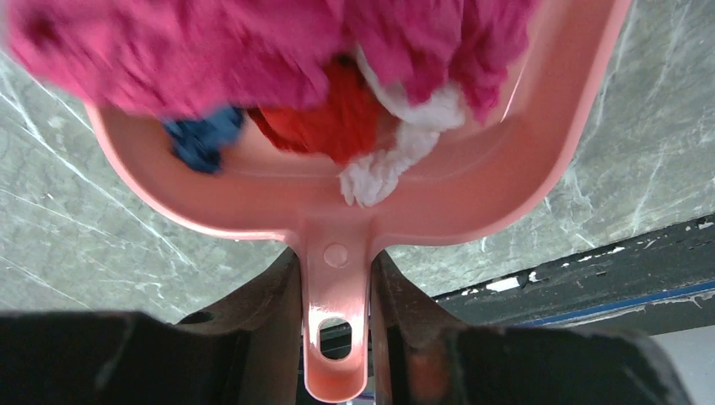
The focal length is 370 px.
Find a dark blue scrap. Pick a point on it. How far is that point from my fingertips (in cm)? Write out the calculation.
Where the fingertips would meet: at (341, 247), depth ~ 14.9 cm
Dark blue scrap: at (200, 137), depth ~ 12.7 cm
Forward = object depth - fingertip depth = 12.7 - 14.9 = -2.2 cm
Right of the fingertips ~ -4.8 cm
Down from the fingertips ~ -4.1 cm
Straight-line distance = sqrt(forward**2 + right**2 + down**2) = sqrt((-2.2)**2 + (-4.8)**2 + (-4.1)**2) = 6.7 cm
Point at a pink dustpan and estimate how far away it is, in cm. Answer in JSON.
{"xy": [492, 169], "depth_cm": 13.0}
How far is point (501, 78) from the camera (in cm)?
10.5
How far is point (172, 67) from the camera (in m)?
0.084
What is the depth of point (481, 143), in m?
0.133
